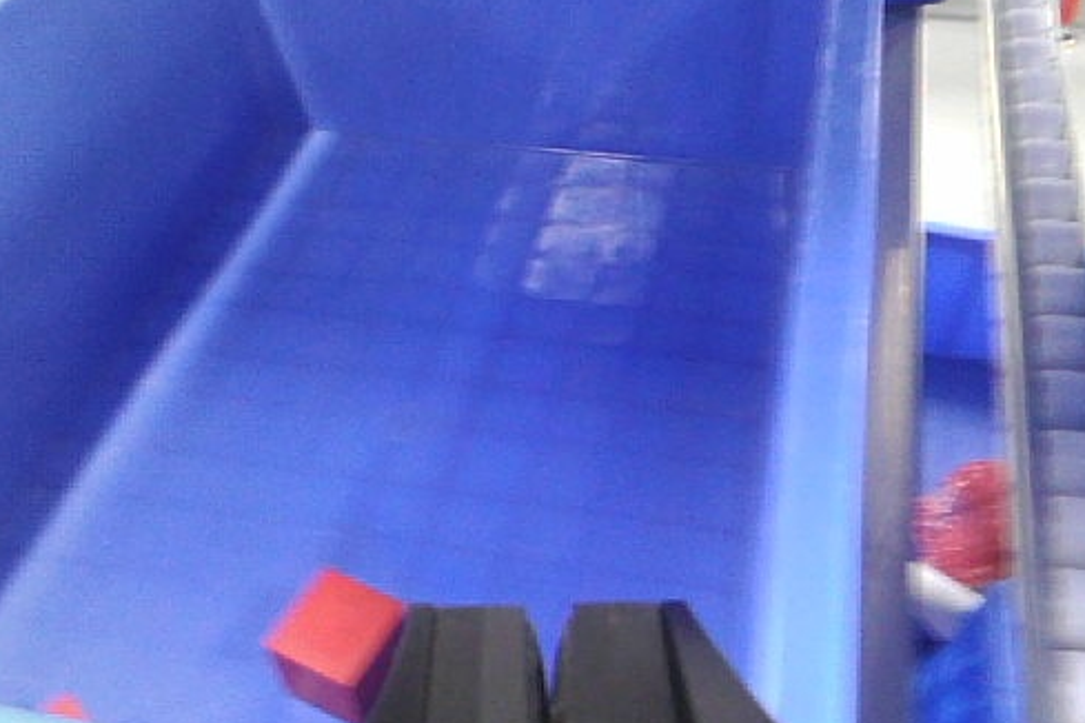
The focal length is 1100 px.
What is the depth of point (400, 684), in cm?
10.0
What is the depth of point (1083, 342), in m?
0.517
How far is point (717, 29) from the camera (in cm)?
56.4
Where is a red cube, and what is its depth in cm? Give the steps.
Pixel: (333, 639)
Edge pixels: (305, 699), (363, 584)
Apparent size = √((363 - 305)² + (699 - 584)²) = 129 px
Physical size ≈ 4.4 cm
Depth = focal length · physical size / apparent size = 1100 · 4.4 / 129 = 37.5 cm
